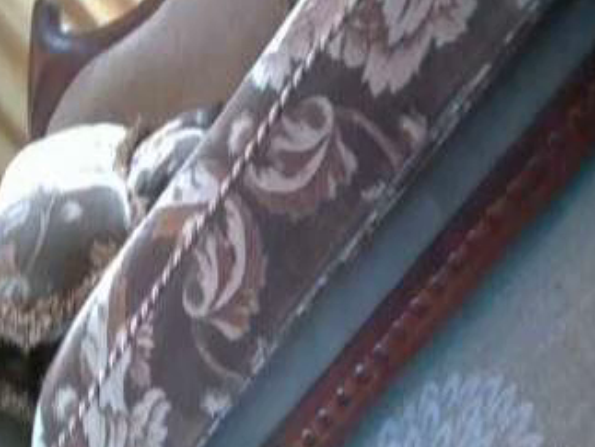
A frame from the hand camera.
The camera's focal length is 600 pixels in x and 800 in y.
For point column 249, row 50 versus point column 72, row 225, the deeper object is point column 249, row 50.
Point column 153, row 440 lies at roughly 861 mm from the camera.
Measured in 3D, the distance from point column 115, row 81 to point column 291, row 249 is 1046 mm.
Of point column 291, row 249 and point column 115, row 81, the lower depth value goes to point column 291, row 249.
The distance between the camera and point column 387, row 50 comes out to 758 mm.
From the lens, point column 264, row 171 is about 795 mm away.
